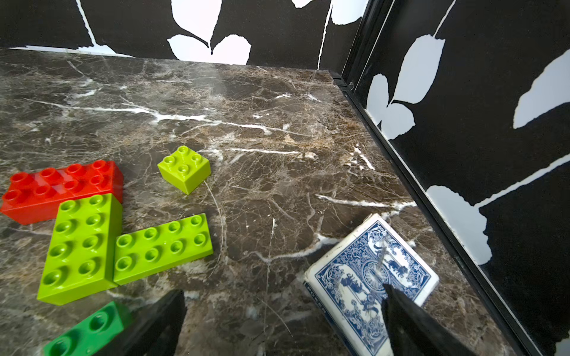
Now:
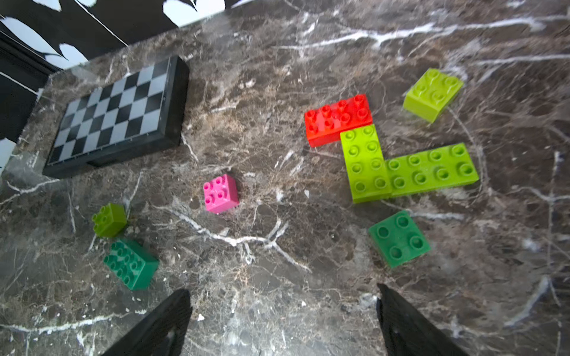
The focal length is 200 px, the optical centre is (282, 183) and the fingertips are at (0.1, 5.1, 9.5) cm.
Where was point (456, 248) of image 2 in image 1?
[185, 338]
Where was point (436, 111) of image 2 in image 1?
[183, 183]
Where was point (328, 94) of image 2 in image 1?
[82, 159]
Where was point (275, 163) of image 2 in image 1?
out of view
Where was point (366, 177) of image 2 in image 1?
[70, 262]
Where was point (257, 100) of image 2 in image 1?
out of view
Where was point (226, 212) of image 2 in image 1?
out of view
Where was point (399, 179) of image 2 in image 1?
[122, 259]
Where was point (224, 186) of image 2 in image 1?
out of view
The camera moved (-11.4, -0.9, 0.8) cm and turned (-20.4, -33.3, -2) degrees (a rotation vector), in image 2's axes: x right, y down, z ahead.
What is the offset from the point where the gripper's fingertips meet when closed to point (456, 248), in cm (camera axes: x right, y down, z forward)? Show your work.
Same point in image 1: (185, 338)
Lens distortion: small
Without the rotation = (185, 338) rotated by (20.4, 33.3, 2) degrees = (311, 236)
Disparity in x = 311 - 456 = -145 px
Pixels from centre = 311 - 282 = 29 px
Depth = (focal length * move right - pixels from centre * move ahead) / disparity = (200 * (-11.4) - 29 * 0.8) / (-145) = (-2280 - 23.2) / (-145) = -2303.2 / (-145) = 15.9 cm
Right of the camera: about 13.9 cm
Down from the camera: about 4.8 cm
From the fingertips = (right, down, depth) - fingertips = (13.9, 4.8, 15.9) - (0.1, 5.1, 9.5) = (13.8, -0.3, 6.4) cm
Between the fingers? no
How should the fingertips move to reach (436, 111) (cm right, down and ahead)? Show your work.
Same point in image 1: (183, 183)
Lens distortion: small
Without the rotation = (183, 183) rotated by (20.4, 33.3, 2) degrees = (307, 109)
Disparity in x = 307 - 436 = -129 px
Pixels from centre = 307 - 282 = 25 px
Depth = (focal length * move right - pixels from centre * move ahead) / disparity = (200 * (-11.4) - 25 * 0.8) / (-129) = (-2280 - 20) / (-129) = -2300 / (-129) = 17.8 cm
Right of the camera: about 13.8 cm
Down from the camera: about -5.9 cm
From the fingertips = (right, down, depth) - fingertips = (13.8, -5.9, 17.8) - (0.1, 5.1, 9.5) = (13.7, -11.0, 8.3) cm
Between the fingers? no
